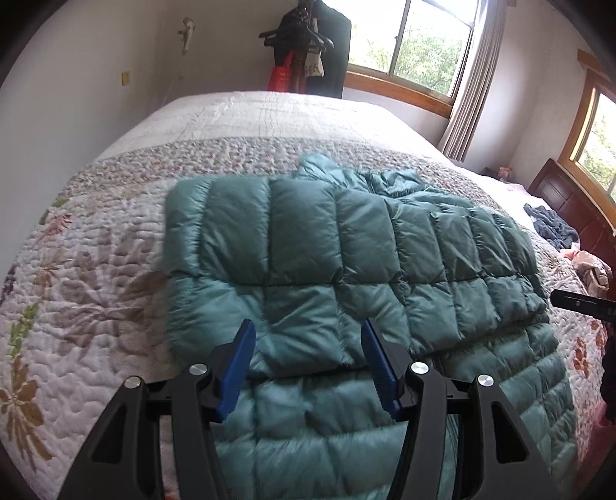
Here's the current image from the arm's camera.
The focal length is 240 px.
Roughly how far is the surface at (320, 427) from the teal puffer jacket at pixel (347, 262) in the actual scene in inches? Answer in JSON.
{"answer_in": 4}

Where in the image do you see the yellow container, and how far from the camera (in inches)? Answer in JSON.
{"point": null, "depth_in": null}

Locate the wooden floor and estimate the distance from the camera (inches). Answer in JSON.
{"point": null, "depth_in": null}

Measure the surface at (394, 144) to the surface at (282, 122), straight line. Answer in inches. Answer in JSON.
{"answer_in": 12}

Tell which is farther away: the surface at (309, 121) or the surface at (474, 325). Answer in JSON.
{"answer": "surface at (309, 121)"}

